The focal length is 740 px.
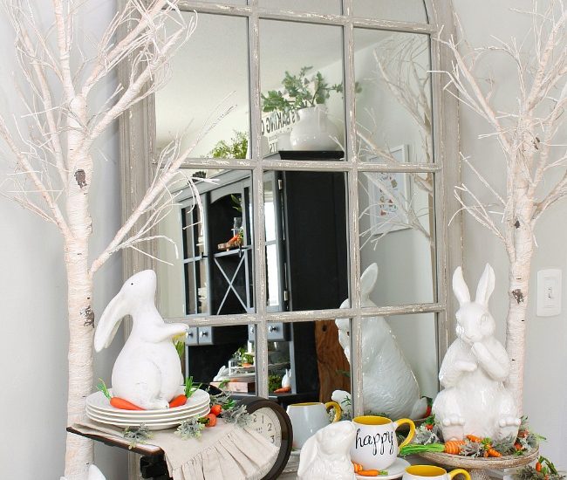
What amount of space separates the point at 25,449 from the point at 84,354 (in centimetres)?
33

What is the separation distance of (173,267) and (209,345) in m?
0.20

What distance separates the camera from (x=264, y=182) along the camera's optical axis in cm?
177

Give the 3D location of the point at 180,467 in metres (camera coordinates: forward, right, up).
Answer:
(1.26, -0.18, -0.39)

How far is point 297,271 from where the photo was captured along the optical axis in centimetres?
179

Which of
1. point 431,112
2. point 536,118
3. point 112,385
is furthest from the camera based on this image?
point 431,112

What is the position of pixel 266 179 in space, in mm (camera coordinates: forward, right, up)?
(1771, -41, 145)

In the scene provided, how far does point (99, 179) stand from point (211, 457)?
2.34 ft

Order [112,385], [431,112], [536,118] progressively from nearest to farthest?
[112,385] → [536,118] → [431,112]

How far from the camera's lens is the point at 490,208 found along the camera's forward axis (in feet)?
6.45

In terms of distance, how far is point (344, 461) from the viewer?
1.42 metres

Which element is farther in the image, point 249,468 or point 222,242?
point 222,242

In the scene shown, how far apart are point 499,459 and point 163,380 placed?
732 mm

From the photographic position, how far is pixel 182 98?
1696 millimetres

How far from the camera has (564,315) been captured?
1.79 m

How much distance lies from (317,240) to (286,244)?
0.08 metres

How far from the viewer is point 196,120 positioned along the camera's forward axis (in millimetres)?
1699

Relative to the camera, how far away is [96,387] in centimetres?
166

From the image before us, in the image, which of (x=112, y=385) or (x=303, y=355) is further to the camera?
(x=303, y=355)

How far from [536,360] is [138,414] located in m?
1.04

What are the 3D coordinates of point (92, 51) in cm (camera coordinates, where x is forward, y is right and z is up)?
(169, -43, 43)

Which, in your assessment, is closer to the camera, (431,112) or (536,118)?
(536,118)

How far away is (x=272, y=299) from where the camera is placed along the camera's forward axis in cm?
176
